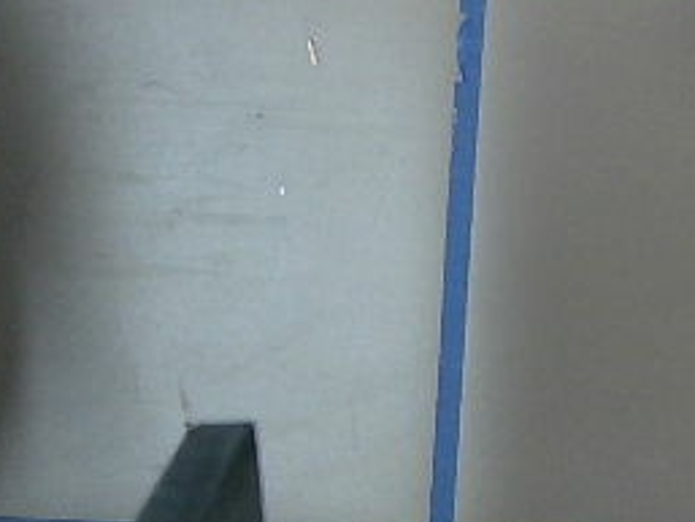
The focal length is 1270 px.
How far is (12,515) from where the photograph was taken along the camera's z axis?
0.540m

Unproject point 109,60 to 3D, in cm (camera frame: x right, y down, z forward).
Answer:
(-8.8, -7.5, 48.6)

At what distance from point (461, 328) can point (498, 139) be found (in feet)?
0.252

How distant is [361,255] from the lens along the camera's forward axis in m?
0.496

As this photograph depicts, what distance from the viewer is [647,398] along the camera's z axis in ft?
1.636

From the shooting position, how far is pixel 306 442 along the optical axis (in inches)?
20.43

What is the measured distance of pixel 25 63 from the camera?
1.608 feet

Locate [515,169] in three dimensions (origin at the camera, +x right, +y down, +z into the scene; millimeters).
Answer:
(64, -35, 480)

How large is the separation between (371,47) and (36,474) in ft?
0.711

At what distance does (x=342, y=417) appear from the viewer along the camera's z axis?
1.689 ft

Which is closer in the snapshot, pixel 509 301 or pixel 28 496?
pixel 509 301

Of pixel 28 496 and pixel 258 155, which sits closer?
pixel 258 155

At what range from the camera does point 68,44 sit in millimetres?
486

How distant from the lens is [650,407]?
49.9cm

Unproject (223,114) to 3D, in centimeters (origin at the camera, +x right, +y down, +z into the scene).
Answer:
(-4.6, -5.5, 48.7)

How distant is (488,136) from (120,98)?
5.44 inches

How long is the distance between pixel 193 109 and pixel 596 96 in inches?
5.97

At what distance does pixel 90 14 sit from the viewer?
0.482m

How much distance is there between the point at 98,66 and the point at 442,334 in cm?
16.5

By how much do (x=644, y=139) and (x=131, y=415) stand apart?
0.228m
